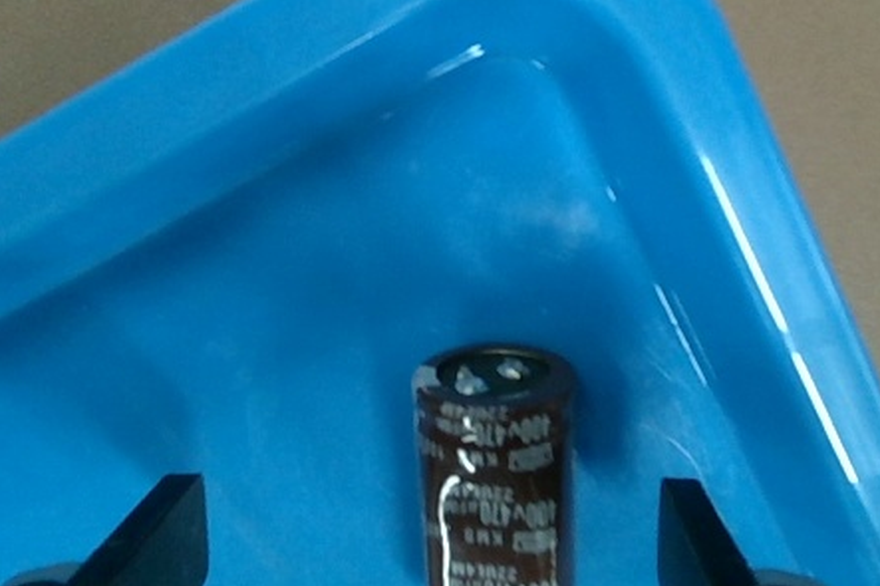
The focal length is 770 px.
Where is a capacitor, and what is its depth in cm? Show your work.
Position in the image: (495, 404)
Edge pixels: (426, 521), (571, 521)
Size in the image = 571 − 426 = 145 px
Real size ≈ 2.6 cm
Depth = focal length × real size ÷ size in the image = 770 × 2.6 ÷ 145 = 13.8 cm
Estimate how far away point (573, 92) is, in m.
0.141
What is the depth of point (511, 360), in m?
0.146
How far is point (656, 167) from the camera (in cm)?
13.0
